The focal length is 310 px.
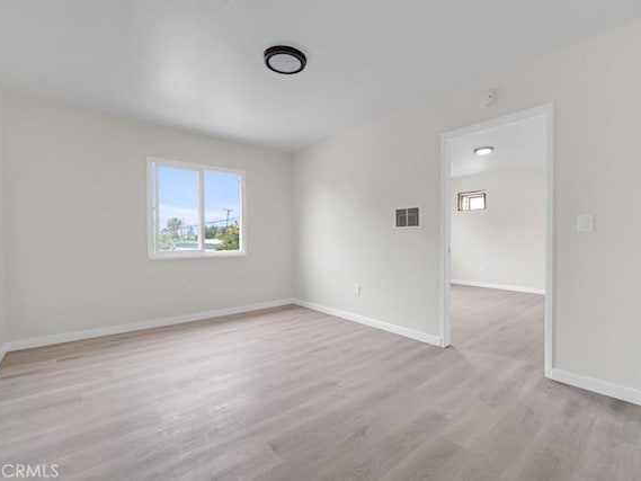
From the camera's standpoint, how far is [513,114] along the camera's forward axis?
255 cm

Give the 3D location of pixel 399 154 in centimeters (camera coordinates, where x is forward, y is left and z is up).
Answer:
(353, -92, 99)

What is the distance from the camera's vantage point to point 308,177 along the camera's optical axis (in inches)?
195

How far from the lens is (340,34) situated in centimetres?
217

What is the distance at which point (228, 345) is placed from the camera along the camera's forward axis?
331 cm

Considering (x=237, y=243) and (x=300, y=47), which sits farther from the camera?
(x=237, y=243)

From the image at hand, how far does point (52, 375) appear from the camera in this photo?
8.70 feet

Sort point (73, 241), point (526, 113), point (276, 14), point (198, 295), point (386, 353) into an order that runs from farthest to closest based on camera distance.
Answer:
1. point (198, 295)
2. point (73, 241)
3. point (386, 353)
4. point (526, 113)
5. point (276, 14)

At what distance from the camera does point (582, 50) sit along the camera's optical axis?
2.16 meters

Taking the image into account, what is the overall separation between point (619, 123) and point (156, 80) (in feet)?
12.0

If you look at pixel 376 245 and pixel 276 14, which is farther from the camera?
pixel 376 245

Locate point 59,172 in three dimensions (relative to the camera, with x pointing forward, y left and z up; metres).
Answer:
(3.46, 2.78, 0.72)

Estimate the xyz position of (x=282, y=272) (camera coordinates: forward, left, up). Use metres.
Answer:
(5.19, 0.63, -0.53)

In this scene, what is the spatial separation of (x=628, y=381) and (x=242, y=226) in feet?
14.6

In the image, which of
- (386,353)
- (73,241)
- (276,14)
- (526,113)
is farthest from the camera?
(73,241)

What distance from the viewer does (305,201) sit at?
16.4 feet

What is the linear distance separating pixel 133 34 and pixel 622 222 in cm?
360

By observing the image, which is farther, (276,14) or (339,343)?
(339,343)

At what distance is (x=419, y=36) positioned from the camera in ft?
7.11

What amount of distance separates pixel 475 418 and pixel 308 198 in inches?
147

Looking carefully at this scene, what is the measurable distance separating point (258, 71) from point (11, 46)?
1766mm

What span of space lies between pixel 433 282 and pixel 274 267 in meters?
2.72

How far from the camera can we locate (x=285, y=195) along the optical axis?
5.20 m
